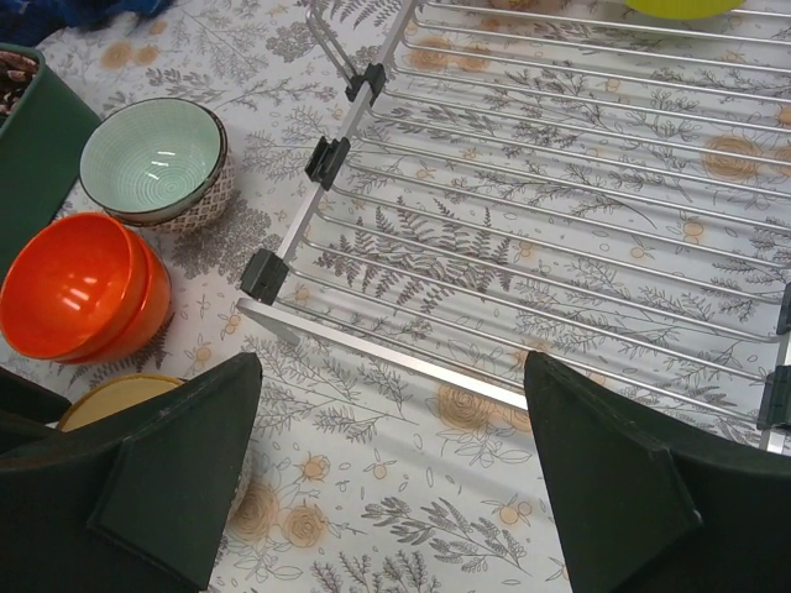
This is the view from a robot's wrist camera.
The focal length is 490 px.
1. Would the green compartment tray at x=45, y=132 be left of centre in a horizontally flipped copy of this image?
no
2. If the orange bowl at x=76, y=283 were pushed to the left in the image, would it end up nearer the photo's centre?
no
